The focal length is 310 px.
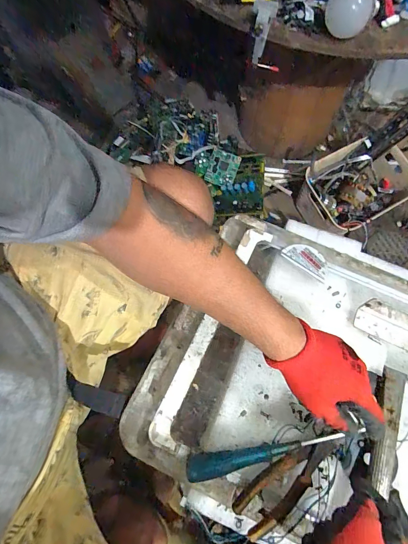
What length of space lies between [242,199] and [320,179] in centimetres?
21.5

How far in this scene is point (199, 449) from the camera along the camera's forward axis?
40.8 cm

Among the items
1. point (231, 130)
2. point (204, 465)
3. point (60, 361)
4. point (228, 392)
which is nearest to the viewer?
point (60, 361)

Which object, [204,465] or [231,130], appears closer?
[204,465]

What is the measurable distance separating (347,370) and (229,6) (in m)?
0.56

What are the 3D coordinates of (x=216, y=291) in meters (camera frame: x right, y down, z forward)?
(0.014, 0.018, 0.303)

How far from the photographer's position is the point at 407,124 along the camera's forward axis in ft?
2.52

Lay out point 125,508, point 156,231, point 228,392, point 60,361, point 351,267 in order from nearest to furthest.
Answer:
point 156,231
point 60,361
point 228,392
point 351,267
point 125,508

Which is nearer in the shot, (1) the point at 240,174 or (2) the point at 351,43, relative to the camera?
(2) the point at 351,43

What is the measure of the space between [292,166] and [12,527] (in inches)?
38.43

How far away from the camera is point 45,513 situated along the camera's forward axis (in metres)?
0.38

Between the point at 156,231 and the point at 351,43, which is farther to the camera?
the point at 351,43

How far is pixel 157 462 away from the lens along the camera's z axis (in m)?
0.40

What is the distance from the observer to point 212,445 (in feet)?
1.34

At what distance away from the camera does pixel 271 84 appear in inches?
30.83

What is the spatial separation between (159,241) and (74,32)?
1.06 metres

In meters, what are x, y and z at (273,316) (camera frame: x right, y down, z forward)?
(0.075, 0.046, 0.322)

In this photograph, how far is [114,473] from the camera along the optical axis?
0.63 m

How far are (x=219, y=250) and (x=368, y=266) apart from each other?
0.33 meters

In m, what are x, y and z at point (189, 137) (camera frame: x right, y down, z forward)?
(-0.041, -0.403, 0.918)

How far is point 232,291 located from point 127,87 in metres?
1.00

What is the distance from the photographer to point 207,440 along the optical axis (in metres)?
0.41

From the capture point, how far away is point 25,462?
0.28 meters
